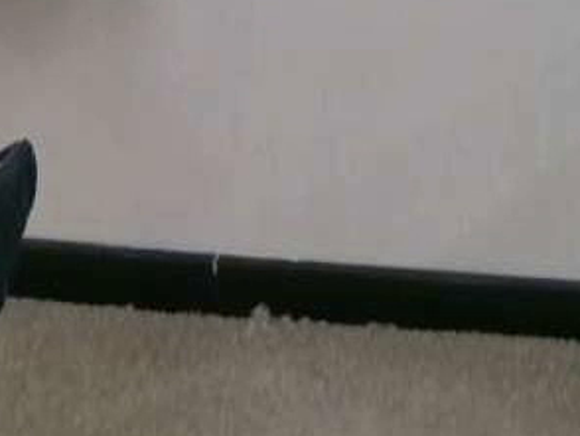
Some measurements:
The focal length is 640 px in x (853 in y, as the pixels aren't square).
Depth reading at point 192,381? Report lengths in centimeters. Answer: 56.6 cm
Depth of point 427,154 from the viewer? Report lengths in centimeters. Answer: 57.0 cm
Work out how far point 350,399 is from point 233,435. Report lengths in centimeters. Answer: 10.5 cm
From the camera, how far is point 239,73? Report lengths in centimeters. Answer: 53.4 cm
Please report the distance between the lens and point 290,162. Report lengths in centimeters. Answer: 57.0 cm
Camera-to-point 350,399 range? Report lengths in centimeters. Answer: 56.8 cm
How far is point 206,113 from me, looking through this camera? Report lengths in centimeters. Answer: 54.8 cm
